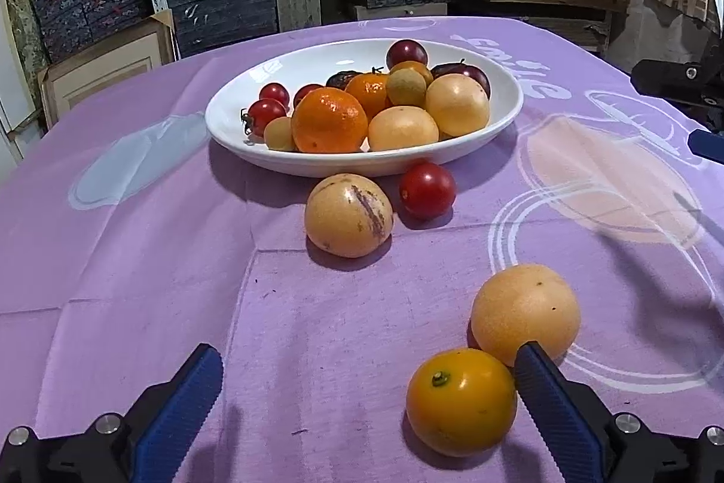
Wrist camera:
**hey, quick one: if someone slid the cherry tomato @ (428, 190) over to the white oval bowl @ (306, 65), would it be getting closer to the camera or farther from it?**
Farther.

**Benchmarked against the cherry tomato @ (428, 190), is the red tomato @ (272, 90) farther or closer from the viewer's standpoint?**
Farther.

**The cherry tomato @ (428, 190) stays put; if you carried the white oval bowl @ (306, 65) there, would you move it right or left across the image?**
Right.

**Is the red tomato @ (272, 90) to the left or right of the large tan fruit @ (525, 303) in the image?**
Left.

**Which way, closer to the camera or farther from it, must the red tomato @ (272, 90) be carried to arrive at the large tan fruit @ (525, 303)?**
Closer.

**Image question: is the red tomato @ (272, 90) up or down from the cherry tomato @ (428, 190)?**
Up.

